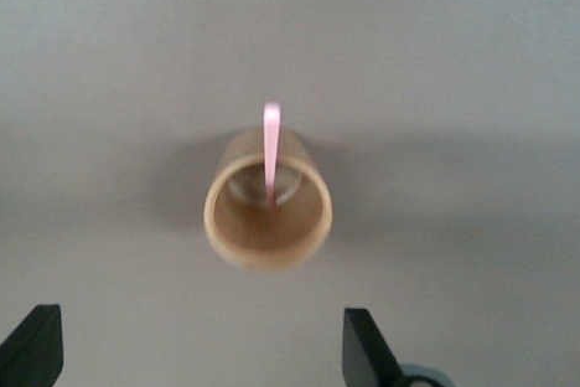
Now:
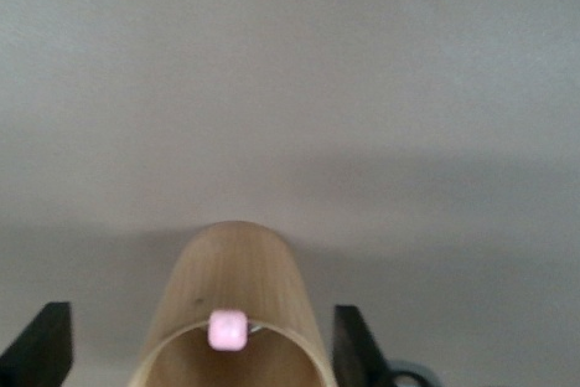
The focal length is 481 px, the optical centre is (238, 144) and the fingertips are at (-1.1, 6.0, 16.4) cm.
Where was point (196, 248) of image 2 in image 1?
[239, 139]
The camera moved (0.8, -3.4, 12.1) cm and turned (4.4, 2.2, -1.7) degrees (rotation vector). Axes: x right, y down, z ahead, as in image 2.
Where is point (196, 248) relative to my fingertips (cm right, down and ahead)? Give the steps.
Match in image 1: (239, 139)
Lens distortion: small
Corrected for the turn = (239, 139) rotated by (-4.4, -2.2, 1.7) degrees = (220, 176)
Parallax in y = 176 - 248 = -72 px
Pixels from centre = 176 - 144 = 32 px
Depth = (focal length * move down - pixels from centre * move ahead) / parallax = (481 * (-3.4) - 32 * 12.1) / (-72) = (-1635.4 - 387.2) / (-72) = -2022.6 / (-72) = 28.1 cm
Right of the camera = (x - centre x) * depth / focal length = (196 - 238) * 28.1 / 481 = -2.5 cm
Down from the camera = (y - centre y) * depth / focal length = (248 - 144) * 28.1 / 481 = 6.1 cm
From the fingertips = (right, down, depth) - fingertips = (-2.5, 6.1, 28.1) - (-1.1, 6.0, 16.4) = (-1.4, 0.1, 11.7) cm
Between the fingers? no
